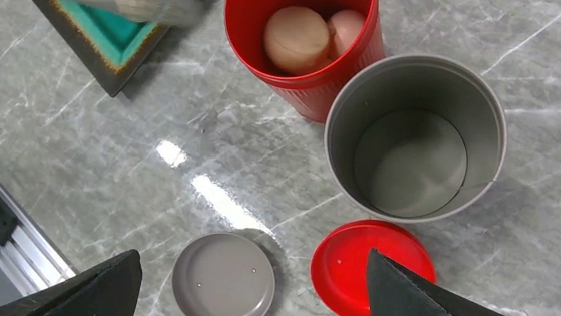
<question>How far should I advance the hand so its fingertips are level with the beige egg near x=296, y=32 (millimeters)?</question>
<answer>247 millimeters</answer>
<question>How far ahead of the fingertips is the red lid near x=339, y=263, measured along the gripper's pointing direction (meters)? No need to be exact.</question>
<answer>0.13 meters</answer>
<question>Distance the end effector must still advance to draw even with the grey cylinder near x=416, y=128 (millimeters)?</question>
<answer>222 millimeters</answer>
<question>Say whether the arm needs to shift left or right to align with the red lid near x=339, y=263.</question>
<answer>Right</answer>
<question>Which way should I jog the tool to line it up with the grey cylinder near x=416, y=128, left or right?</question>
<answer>Right</answer>
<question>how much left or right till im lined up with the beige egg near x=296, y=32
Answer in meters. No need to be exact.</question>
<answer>0.03 meters to the right</answer>
